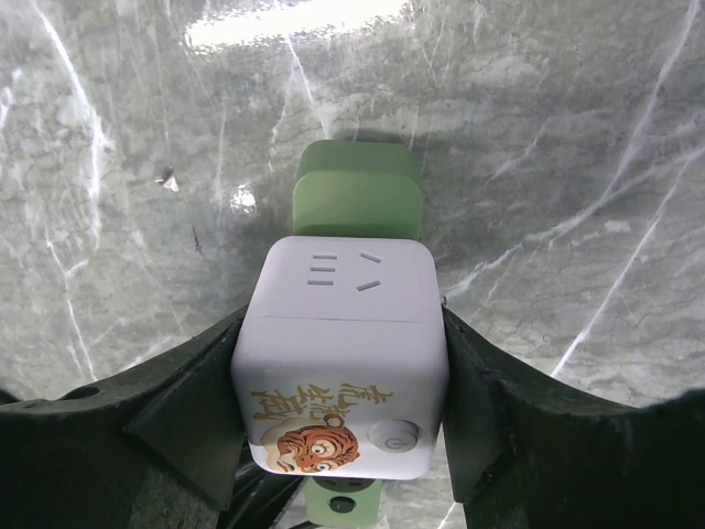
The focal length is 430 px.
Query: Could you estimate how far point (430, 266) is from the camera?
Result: 13.9 cm
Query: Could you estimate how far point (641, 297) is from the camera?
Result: 18.2 cm
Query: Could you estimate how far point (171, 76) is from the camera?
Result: 18.6 cm
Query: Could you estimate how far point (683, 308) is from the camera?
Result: 17.9 cm
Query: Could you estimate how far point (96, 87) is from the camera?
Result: 19.9 cm
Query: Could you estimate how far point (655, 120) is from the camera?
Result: 14.8 cm
